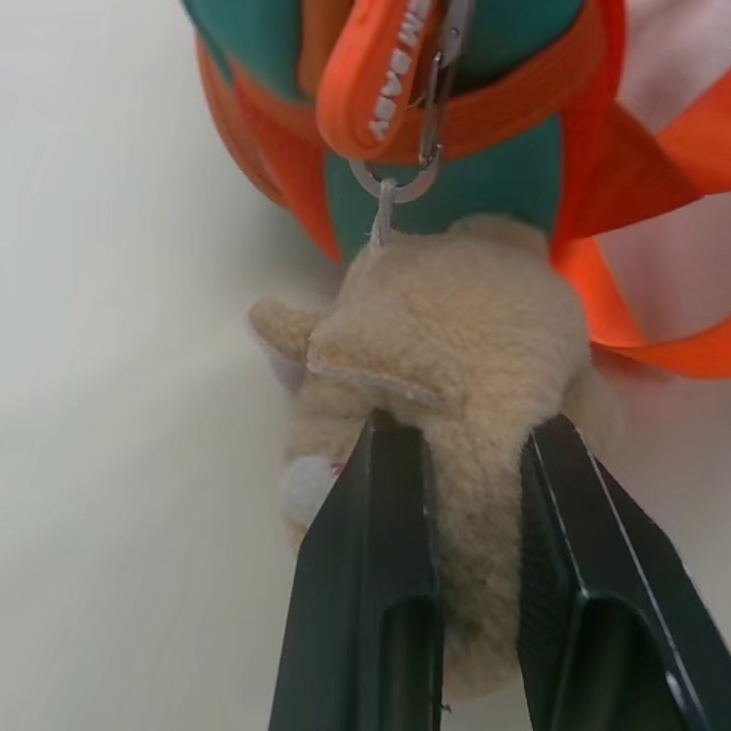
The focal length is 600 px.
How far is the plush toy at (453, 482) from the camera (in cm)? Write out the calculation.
Physical size ≈ 6.8 cm
Edge pixels: (406, 235), (493, 689)
Size in pixels = √((493 - 406)² + (689 - 235)²) = 462 px
Depth = focal length × physical size / size in pixels = 600 × 6.8 / 462 = 8.8 cm
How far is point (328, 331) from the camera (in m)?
0.089
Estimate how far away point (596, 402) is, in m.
0.102
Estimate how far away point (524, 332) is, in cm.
8.6
